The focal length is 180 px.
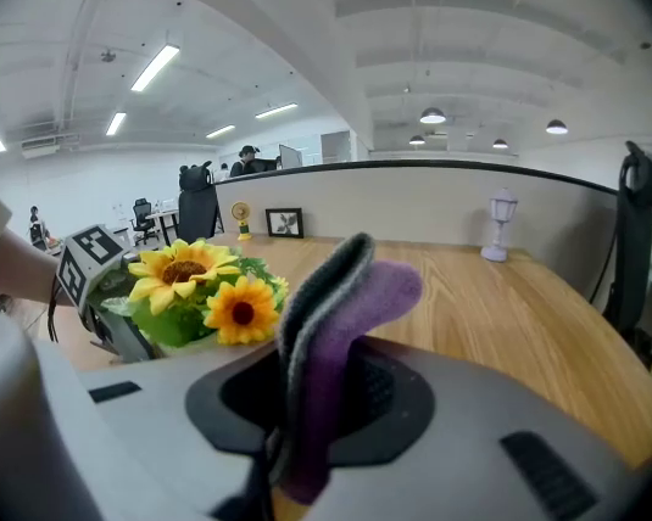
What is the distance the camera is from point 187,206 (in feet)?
3.179

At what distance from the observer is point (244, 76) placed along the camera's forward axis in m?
2.494

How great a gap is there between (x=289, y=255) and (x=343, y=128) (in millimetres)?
4951

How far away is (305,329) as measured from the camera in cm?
7.8

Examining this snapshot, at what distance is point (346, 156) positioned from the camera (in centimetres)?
447.2

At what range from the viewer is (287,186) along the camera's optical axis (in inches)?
24.61

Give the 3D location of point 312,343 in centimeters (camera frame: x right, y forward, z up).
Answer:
(-0.6, 7.9, -3.8)

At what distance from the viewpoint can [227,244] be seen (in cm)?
64.2

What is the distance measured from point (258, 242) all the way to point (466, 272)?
0.634 meters

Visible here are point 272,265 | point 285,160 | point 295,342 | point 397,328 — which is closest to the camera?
point 295,342

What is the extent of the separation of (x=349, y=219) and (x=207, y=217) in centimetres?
80.6

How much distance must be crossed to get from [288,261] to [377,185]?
354 millimetres

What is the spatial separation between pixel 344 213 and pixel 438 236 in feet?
1.030

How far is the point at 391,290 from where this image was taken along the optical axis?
0.266 ft

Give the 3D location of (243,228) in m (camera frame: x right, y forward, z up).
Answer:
(-0.332, 0.682, 0.126)

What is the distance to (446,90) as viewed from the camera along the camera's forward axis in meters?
2.850

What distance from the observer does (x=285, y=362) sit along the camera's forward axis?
80 millimetres

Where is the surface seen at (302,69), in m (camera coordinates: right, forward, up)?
(-0.204, 1.290, 1.943)

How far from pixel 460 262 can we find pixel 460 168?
10.85 inches

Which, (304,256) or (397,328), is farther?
(304,256)

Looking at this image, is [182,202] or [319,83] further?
[319,83]

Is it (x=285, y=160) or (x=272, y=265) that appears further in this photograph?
(x=285, y=160)

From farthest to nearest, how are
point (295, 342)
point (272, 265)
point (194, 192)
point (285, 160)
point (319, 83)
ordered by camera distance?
point (285, 160), point (319, 83), point (194, 192), point (272, 265), point (295, 342)
